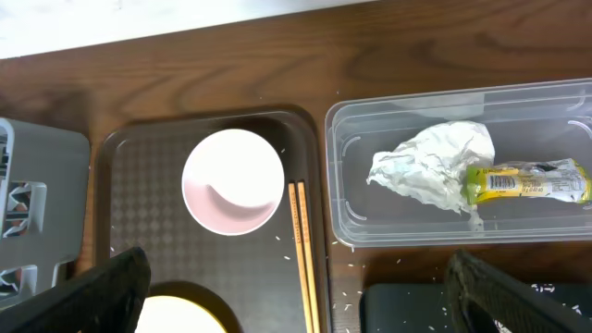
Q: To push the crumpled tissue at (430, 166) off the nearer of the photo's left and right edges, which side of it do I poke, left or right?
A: Left
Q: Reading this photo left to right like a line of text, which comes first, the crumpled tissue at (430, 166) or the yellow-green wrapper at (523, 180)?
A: The crumpled tissue
